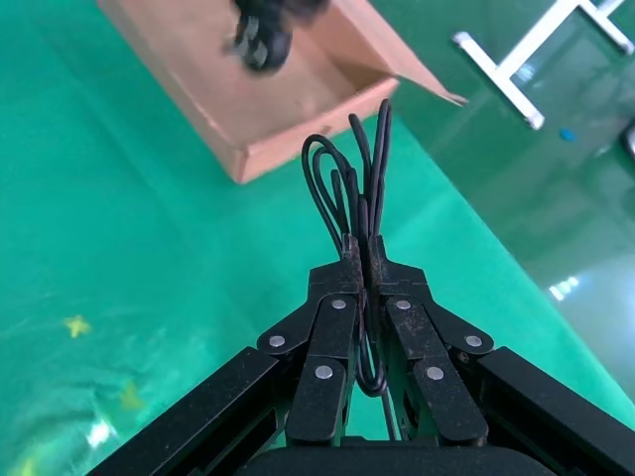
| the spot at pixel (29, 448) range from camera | 25.2 centimetres |
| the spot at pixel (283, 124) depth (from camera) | 40.3 centimetres |
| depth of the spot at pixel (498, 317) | 38.8 centimetres |
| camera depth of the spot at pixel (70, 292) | 29.3 centimetres |
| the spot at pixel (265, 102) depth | 40.7 centimetres |
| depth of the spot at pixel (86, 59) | 37.0 centimetres |
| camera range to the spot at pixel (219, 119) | 38.5 centimetres |
